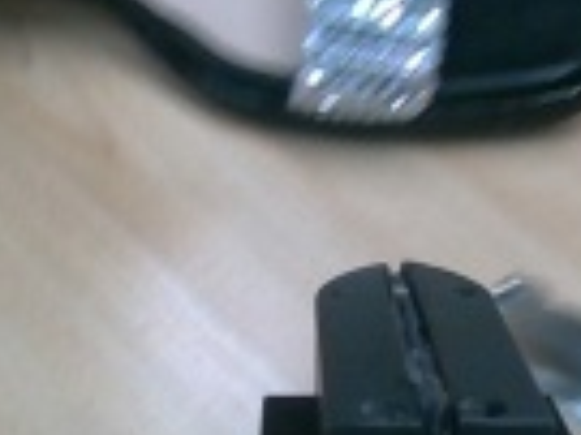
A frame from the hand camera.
Range to point (49, 144) in cm?

23.0

what depth is point (131, 170) at
I need it in cm.

22.4

Between point (96, 178) and point (71, 15), which is further from where the shot was taken?

point (71, 15)

how far is point (544, 243) from point (208, 36) in real life
I need it in cm.

9.2

